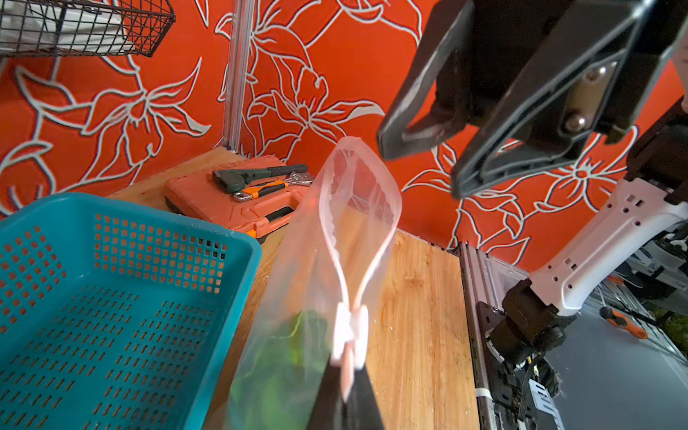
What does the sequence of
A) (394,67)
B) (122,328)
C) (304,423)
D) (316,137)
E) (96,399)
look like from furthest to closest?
1. (316,137)
2. (394,67)
3. (122,328)
4. (96,399)
5. (304,423)

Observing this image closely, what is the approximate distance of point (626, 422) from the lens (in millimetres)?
471

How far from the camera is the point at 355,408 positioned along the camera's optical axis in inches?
2.75

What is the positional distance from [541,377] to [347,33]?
29.63 inches

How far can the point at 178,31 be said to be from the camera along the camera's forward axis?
531mm

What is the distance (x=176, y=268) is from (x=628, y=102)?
0.466 metres

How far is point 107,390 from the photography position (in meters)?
0.297

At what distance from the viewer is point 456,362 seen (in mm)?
463

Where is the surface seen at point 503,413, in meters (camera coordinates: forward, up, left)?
(0.421, -0.280, -0.241)

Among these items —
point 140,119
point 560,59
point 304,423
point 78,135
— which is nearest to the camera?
point 560,59

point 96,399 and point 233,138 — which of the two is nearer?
point 96,399

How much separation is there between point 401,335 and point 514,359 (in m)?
0.197

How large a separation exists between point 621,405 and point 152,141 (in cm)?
101.3

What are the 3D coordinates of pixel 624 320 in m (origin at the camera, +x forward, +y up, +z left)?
(0.669, -0.239, -0.682)

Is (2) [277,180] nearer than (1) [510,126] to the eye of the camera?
No

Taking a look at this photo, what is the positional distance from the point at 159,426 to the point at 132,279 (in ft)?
0.615

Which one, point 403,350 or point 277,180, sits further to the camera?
point 277,180

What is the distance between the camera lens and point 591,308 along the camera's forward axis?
2.331 feet

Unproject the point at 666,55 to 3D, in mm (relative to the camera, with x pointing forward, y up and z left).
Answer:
(112, 62, -135)

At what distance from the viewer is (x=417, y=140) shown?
0.512ft

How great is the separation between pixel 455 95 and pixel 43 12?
13.09 inches

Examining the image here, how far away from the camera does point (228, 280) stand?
395 mm

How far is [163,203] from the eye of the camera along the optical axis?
0.531m
